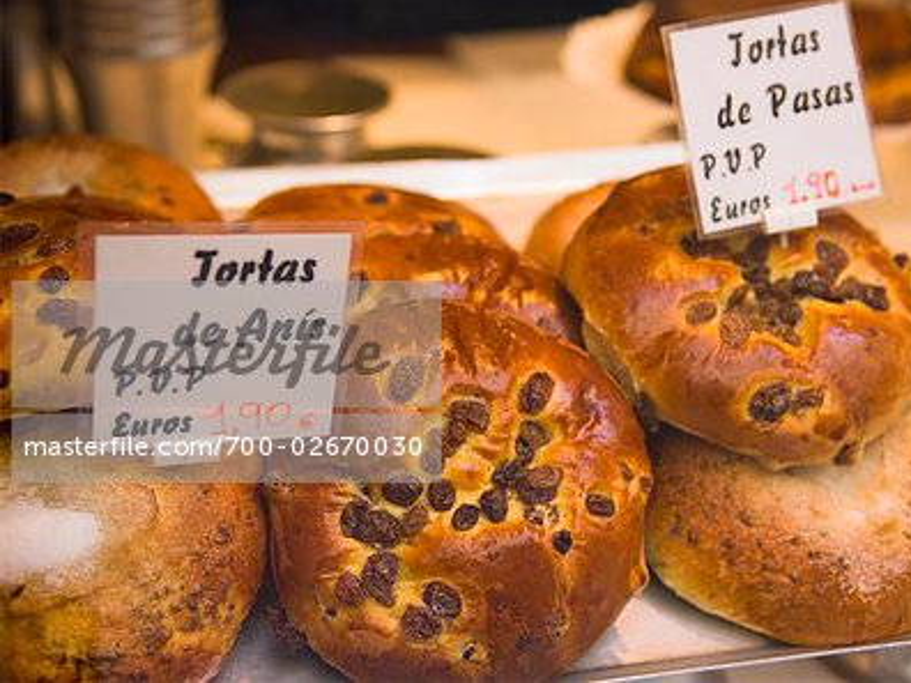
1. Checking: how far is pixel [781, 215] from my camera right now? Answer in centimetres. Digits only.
78.5
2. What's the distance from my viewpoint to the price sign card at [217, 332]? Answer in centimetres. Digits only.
68.8
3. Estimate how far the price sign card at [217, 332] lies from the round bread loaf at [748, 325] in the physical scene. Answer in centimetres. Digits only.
20.6
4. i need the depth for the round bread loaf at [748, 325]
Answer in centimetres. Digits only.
75.8
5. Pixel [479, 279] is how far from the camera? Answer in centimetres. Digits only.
77.4
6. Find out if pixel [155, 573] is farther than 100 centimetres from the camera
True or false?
False.
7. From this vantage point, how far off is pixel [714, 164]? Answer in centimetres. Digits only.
77.4
